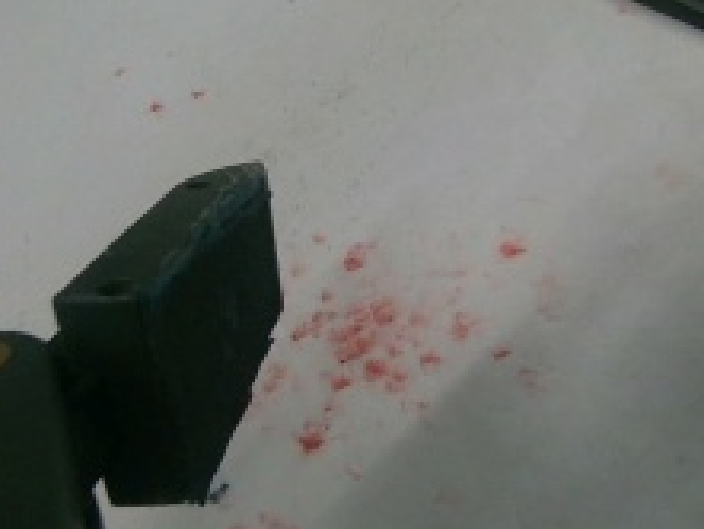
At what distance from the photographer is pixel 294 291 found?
0.480 feet

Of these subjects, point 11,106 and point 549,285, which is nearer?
point 549,285

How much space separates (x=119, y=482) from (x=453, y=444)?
55mm

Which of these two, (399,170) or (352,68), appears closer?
(399,170)

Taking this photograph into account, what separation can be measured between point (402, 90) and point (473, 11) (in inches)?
1.10

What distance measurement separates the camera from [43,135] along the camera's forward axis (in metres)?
0.208

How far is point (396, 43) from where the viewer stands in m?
0.171

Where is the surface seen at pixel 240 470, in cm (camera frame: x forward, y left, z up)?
(13.2, 1.9, -3.7)

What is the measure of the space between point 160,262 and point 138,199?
104mm

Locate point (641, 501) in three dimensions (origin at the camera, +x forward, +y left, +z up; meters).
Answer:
(0.100, -0.044, -0.037)

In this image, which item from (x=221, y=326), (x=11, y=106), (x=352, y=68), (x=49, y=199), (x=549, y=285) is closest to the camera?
(x=221, y=326)

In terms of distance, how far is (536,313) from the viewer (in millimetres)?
122

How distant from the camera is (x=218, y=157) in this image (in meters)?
0.176

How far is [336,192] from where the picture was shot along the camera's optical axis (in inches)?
6.10

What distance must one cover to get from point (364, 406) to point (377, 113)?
7.0cm

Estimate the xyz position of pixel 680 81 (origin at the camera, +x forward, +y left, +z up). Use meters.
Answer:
(0.132, -0.067, 0.038)

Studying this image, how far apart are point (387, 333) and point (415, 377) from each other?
11 mm

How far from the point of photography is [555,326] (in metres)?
0.119

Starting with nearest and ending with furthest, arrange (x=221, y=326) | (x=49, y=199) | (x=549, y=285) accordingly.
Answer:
(x=221, y=326), (x=549, y=285), (x=49, y=199)

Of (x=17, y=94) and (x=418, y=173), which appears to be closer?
(x=418, y=173)

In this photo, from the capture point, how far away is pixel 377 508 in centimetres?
11.8

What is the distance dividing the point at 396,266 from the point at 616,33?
0.235 feet

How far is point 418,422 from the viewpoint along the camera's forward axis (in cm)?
12.2
